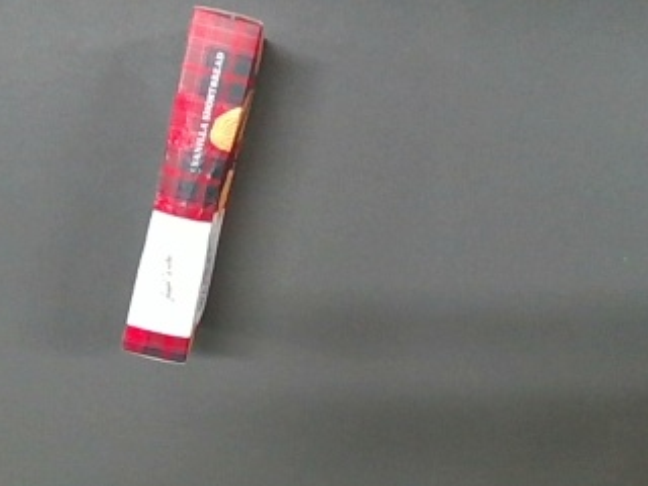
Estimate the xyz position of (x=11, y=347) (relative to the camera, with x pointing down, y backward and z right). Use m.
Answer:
(0.077, -0.561, -0.230)

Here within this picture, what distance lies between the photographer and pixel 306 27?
54.3 centimetres

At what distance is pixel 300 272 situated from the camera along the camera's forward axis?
57.1 cm

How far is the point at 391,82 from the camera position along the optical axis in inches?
21.78

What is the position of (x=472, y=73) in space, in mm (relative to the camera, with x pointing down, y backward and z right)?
(-117, -557, 103)

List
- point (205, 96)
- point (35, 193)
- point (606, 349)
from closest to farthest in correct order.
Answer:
point (205, 96), point (35, 193), point (606, 349)

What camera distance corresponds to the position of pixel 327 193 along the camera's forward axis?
56.4 cm

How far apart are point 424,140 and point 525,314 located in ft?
0.489

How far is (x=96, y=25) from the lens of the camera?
0.530 metres

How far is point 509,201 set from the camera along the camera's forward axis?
1.881 ft

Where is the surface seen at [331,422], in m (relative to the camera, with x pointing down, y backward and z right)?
(0.135, -0.587, 0.005)

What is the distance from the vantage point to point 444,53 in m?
0.553

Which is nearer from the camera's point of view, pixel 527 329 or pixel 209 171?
pixel 209 171

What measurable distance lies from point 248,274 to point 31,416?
19.5 cm

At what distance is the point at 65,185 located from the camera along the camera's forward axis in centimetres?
54.6

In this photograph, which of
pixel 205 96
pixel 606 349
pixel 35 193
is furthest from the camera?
pixel 606 349

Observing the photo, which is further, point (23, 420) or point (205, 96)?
point (23, 420)

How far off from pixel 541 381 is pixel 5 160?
0.423 m

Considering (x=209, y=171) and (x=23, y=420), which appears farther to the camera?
(x=23, y=420)

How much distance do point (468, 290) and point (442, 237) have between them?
0.044 meters

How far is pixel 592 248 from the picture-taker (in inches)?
22.98

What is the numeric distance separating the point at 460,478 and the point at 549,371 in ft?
0.349

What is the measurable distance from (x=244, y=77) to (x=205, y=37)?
0.031 meters
